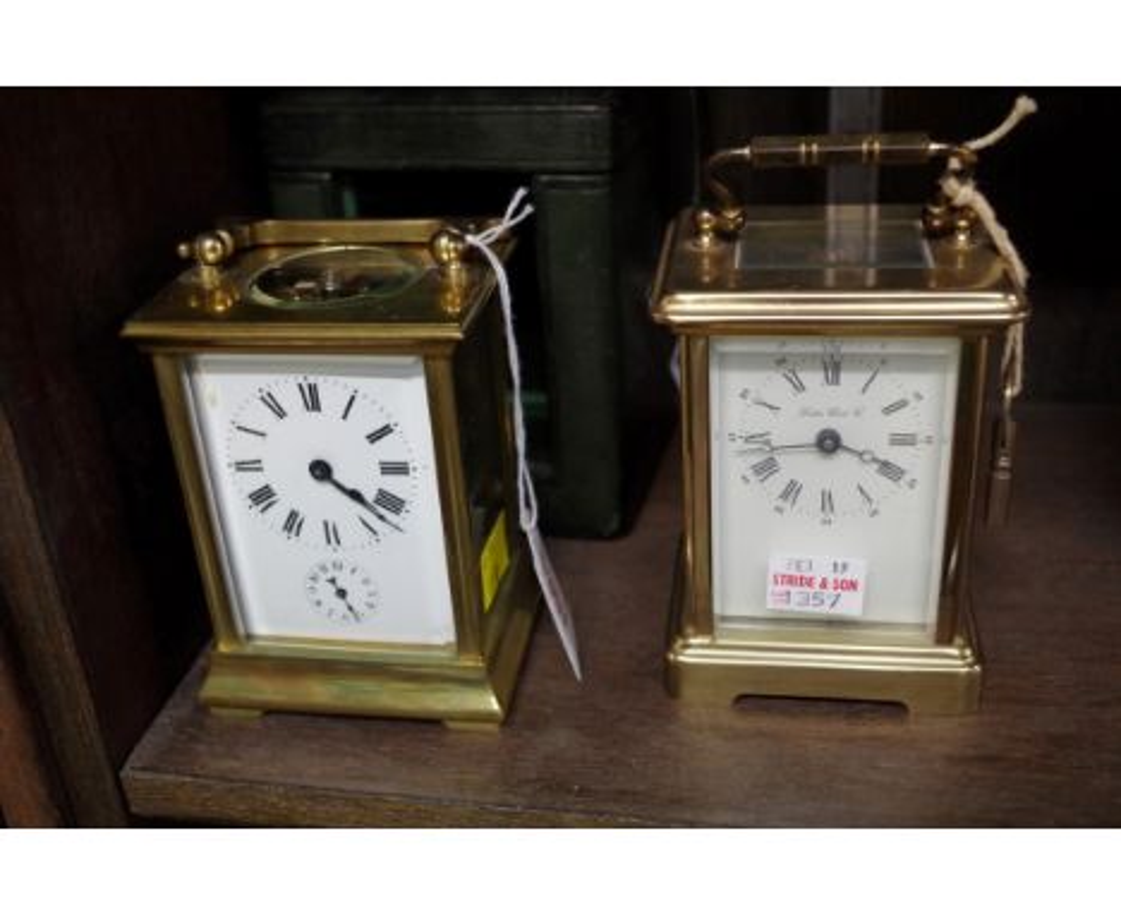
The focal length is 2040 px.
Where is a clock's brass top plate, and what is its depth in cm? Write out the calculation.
Pixel: (322, 288)
Edge pixels: (125, 326), (494, 279)
Size in pixels = √((494 − 125)² + (326 − 279)²) = 372 px
True size ≈ 9.1 cm
Depth = focal length × true size / size in pixels = 2040 × 9.1 / 372 = 49.9 cm
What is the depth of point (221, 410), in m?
0.50
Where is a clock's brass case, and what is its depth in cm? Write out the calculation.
Pixel: (829, 307)
Edge pixels: (825, 695), (834, 211)
Size in pixels = √((834 − 825)² + (695 − 211)²) = 484 px
True size ≈ 11.7 cm
Depth = focal length × true size / size in pixels = 2040 × 11.7 / 484 = 49.3 cm
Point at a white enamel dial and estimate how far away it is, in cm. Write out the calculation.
Pixel: (832, 468)
Edge pixels: (820, 619), (839, 338)
Size in pixels = √((839 − 820)² + (619 − 338)²) = 282 px
True size ≈ 6.9 cm
Depth = focal length × true size / size in pixels = 2040 × 6.9 / 282 = 49.9 cm
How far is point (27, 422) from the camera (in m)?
0.48
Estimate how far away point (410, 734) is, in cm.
52.5
